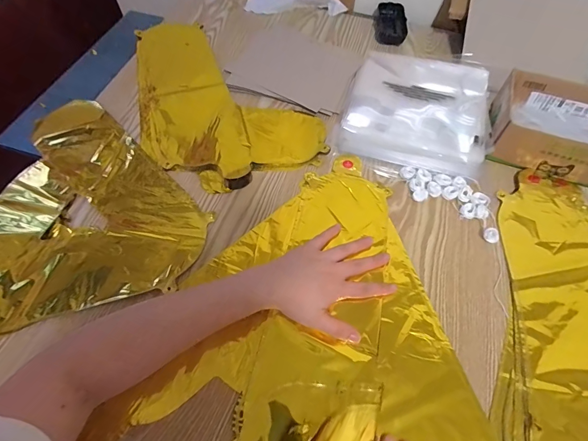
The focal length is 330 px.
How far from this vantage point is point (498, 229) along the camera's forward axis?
0.438 m

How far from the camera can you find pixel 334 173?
0.479 m

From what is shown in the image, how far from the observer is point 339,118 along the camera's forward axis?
53.3 centimetres

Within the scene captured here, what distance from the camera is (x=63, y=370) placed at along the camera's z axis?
0.944ft

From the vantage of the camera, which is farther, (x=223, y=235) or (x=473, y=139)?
(x=473, y=139)

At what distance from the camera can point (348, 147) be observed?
0.495 m

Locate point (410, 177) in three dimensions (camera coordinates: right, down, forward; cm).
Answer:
(16.5, -6.1, 47.2)

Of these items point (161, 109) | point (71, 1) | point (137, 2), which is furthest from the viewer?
point (137, 2)

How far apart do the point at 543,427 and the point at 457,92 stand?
1.546 ft

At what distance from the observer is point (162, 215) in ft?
1.439

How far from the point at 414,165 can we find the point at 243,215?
257 mm

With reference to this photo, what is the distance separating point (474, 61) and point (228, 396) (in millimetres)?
659

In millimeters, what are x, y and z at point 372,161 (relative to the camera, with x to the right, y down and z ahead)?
(117, -87, 495)

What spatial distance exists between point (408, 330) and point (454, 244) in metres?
0.134

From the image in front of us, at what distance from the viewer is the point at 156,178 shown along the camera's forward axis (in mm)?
476

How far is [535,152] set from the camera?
1.512ft

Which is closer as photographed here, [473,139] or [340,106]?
[473,139]

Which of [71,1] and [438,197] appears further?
[71,1]

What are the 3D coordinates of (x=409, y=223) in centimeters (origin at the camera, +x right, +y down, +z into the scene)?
(15.3, 0.4, 44.5)

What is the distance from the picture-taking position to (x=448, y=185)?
46.8 cm

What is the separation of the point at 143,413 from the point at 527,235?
0.496 meters

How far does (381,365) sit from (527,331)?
172 mm

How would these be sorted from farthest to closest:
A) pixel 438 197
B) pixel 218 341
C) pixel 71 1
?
pixel 71 1 > pixel 438 197 > pixel 218 341
